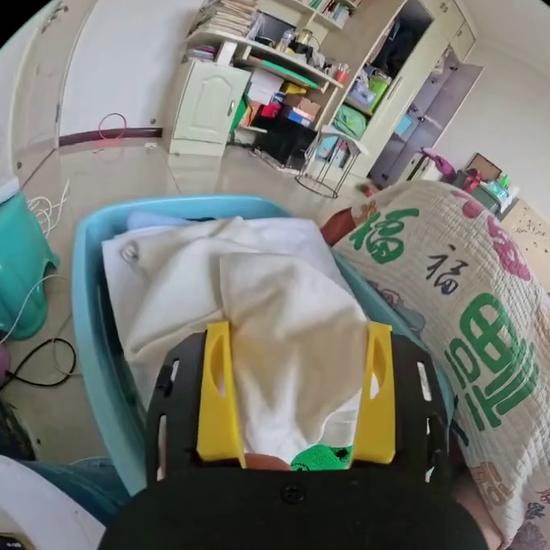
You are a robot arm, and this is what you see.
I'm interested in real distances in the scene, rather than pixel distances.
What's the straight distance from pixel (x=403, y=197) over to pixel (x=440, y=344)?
Approx. 22.5 centimetres.

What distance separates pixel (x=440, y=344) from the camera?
Approx. 23.4 centimetres.

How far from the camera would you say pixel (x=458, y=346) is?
Approx. 21.4 centimetres.

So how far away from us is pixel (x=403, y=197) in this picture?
Approx. 30.5 centimetres.

